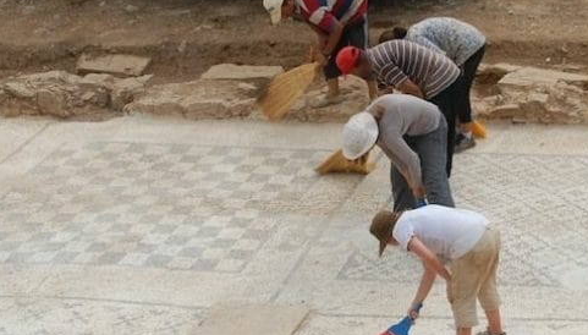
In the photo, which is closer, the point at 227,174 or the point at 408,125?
the point at 408,125

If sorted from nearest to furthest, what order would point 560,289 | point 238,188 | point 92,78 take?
point 560,289, point 238,188, point 92,78

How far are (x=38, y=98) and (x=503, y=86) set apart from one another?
12.4 feet

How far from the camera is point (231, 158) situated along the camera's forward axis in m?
11.9

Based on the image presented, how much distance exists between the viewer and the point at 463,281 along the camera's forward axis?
8.28 meters

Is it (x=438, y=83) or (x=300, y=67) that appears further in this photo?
(x=300, y=67)

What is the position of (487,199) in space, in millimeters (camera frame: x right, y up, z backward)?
(1294, -218, -10662)

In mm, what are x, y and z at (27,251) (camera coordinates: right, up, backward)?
(-1775, -558, -10821)

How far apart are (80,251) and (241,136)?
6.71 ft

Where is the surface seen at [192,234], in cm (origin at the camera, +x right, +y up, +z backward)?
(-68, -45, -1076)

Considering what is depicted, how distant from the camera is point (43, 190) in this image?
1176 cm

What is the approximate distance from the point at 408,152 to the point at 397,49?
0.93 meters

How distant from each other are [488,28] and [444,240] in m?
6.06

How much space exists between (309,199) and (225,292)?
1372mm

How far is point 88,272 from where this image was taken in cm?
1042

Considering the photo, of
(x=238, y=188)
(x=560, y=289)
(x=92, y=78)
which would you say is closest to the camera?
(x=560, y=289)

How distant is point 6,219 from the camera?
37.2ft

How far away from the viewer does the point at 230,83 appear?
43.4 ft

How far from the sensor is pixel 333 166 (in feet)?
37.4

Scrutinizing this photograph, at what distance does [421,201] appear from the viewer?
31.4 feet

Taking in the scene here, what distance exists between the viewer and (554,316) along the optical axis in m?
9.10

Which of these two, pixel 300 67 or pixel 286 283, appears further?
pixel 300 67

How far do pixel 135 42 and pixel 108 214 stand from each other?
3.77 m
